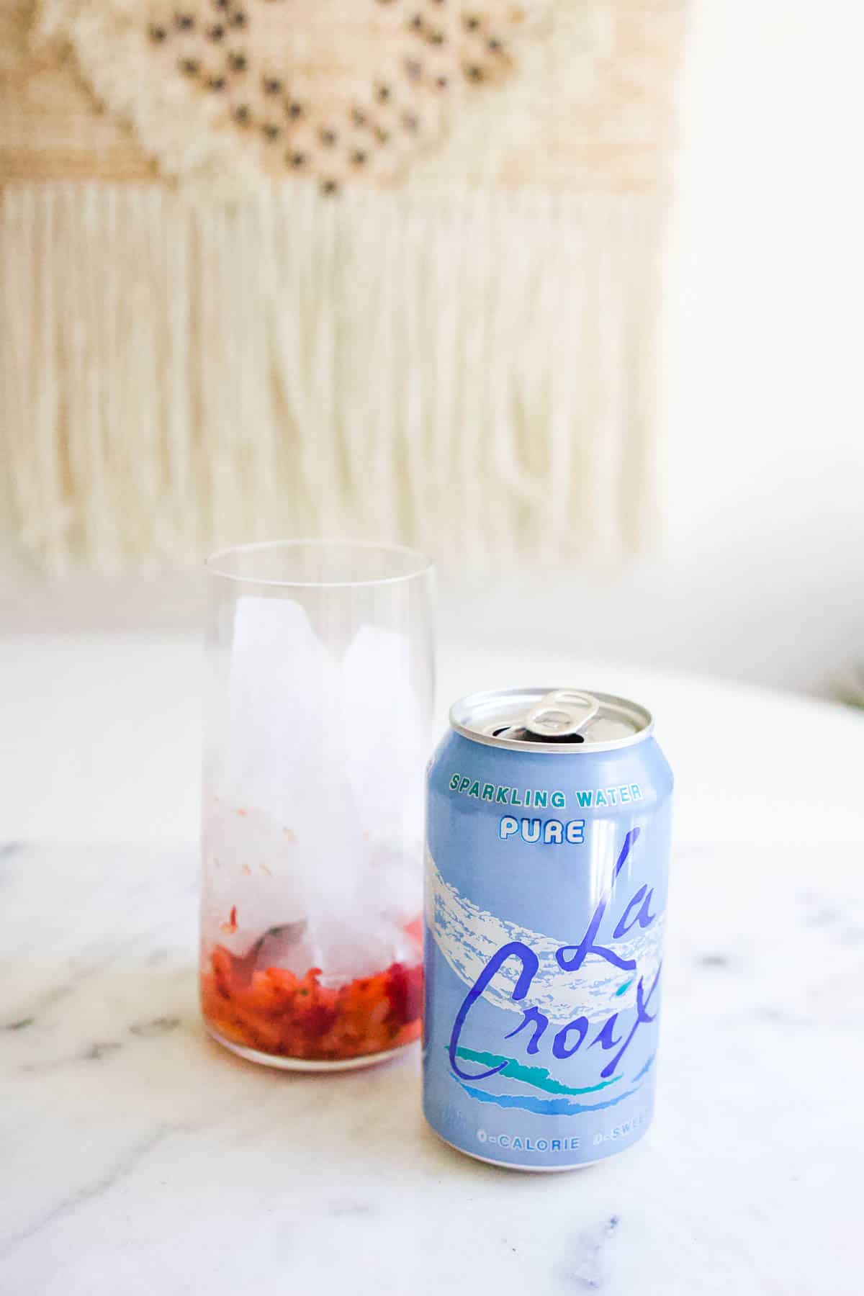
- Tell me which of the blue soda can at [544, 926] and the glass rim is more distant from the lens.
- The glass rim.
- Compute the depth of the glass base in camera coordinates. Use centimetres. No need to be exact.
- 58cm.
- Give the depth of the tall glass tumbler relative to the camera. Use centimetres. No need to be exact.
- 58cm.
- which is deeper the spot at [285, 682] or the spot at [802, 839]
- The spot at [802, 839].
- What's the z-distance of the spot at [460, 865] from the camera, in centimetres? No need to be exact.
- 52cm.
